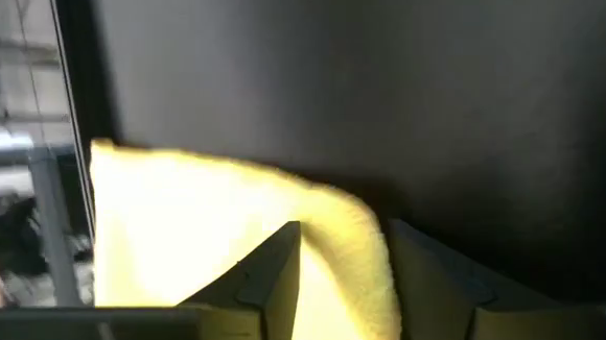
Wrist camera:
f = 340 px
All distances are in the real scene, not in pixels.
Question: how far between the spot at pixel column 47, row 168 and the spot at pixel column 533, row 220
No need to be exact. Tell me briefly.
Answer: Somewhere around 2.36 meters.

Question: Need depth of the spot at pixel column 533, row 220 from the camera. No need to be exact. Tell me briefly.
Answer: 0.07 meters, roughly.

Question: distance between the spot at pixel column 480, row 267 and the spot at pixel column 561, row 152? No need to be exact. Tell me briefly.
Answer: 0.03 meters or so.

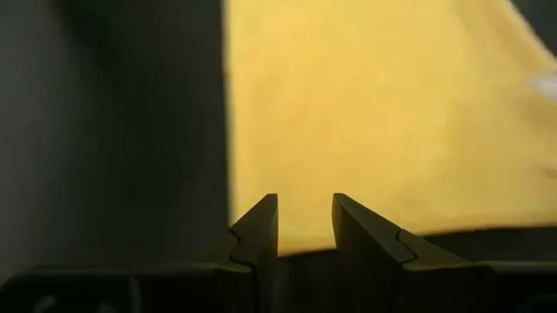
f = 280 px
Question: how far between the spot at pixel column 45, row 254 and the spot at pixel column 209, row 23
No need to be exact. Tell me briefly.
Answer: Somewhere around 0.20 meters.

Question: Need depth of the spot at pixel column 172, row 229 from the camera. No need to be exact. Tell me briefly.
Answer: 0.16 meters, roughly.

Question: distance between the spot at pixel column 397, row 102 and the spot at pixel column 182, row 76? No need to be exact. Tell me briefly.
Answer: 0.15 meters or so.

